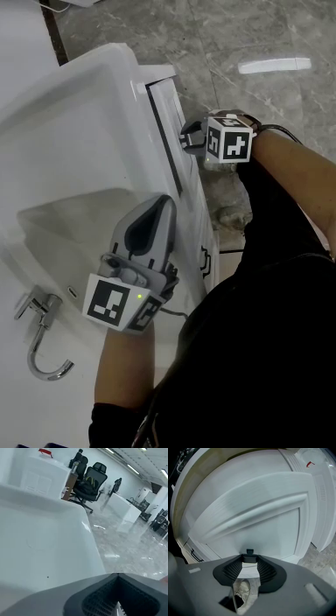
Question: I want to know how far the surface at column 139, row 452 is from the surface at column 129, row 526. I need it in metres. Reply in plain English.
Answer: It comes to 3.74 metres.

Question: Given the surface at column 129, row 526 and the surface at column 95, row 452, return the one farther from the camera. Reply in plain English.
Answer: The surface at column 95, row 452, I'd say.

Question: Find the distance between the surface at column 161, row 556 and the surface at column 130, row 472. I need it in metres. Reply in plain English.
Answer: I get 4.69 metres.

